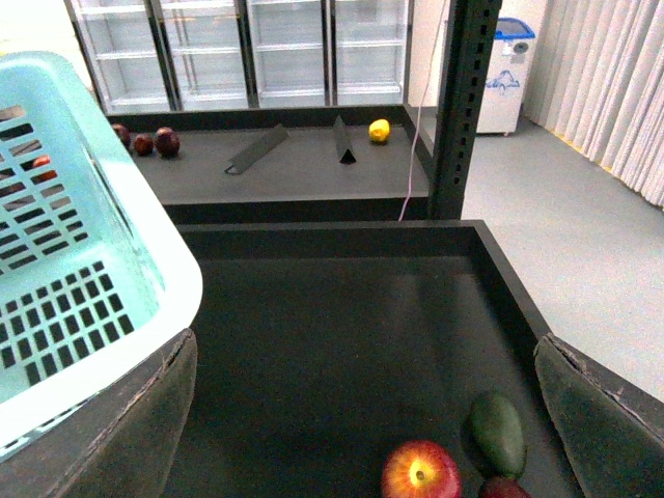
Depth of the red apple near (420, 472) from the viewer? 40.1 cm.
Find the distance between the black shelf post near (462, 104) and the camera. 69.2 cm.
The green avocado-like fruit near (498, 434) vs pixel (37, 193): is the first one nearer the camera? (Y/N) N.
